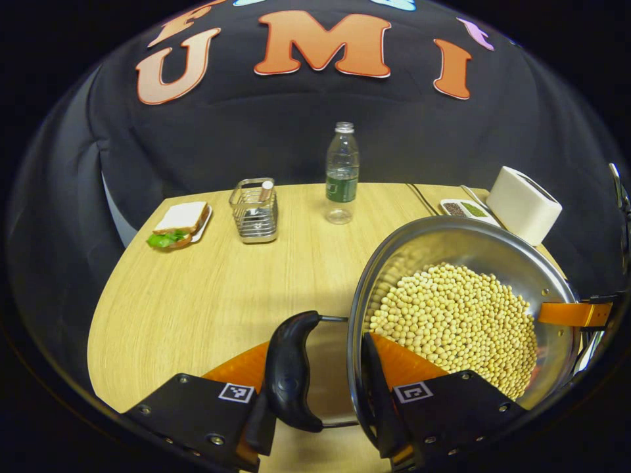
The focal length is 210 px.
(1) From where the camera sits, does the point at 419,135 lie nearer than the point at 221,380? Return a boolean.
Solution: False
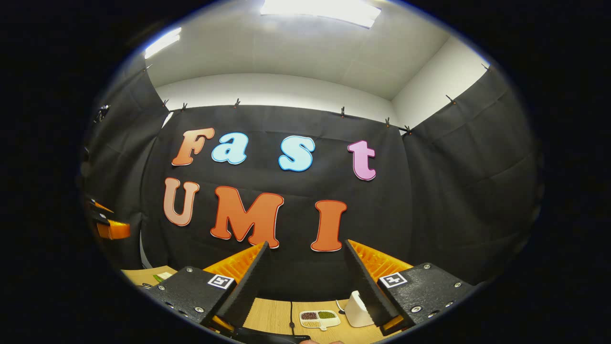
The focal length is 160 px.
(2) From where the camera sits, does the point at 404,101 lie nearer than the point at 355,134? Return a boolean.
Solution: False
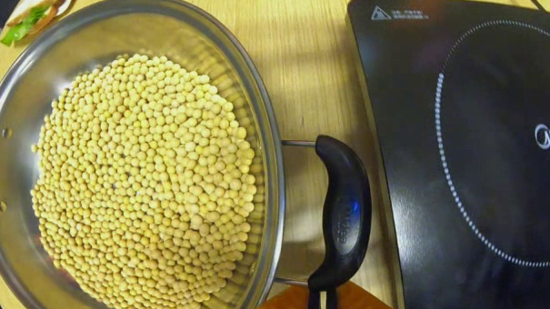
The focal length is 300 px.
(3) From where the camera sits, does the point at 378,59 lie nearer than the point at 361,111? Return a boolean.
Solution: True
